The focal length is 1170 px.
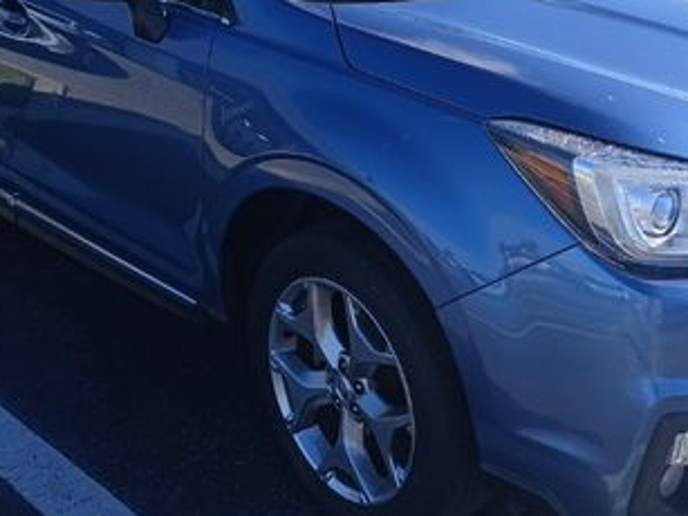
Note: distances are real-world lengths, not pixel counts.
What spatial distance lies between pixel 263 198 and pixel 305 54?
0.40m

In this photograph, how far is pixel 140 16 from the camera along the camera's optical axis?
3.21m

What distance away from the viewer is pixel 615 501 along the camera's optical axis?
7.74 ft

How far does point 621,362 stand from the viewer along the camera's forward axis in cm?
225

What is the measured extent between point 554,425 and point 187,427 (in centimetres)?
152

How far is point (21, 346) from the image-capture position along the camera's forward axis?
417 cm

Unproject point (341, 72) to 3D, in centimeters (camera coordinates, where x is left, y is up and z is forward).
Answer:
(0, 43, 270)

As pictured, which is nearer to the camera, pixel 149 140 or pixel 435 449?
pixel 435 449

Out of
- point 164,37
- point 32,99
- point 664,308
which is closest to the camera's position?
point 664,308

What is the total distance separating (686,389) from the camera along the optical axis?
2.25 m

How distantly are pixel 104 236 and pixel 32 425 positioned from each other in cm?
60

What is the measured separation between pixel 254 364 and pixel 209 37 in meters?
0.88

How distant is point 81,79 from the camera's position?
353 centimetres

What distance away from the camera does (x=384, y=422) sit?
9.28ft

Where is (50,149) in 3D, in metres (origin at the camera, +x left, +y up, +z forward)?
(0.93, 0.35, 3.83)

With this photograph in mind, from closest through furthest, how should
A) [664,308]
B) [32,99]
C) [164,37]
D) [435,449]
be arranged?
[664,308]
[435,449]
[164,37]
[32,99]

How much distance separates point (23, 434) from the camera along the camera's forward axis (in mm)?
3602

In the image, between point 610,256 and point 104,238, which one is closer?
point 610,256

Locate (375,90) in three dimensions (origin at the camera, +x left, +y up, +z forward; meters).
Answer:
(-0.07, 0.37, 2.62)

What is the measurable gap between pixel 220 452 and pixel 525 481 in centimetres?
121

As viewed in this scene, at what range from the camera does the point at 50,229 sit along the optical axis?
3976 millimetres

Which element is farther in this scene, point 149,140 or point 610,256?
point 149,140

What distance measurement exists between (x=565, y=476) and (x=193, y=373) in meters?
1.80
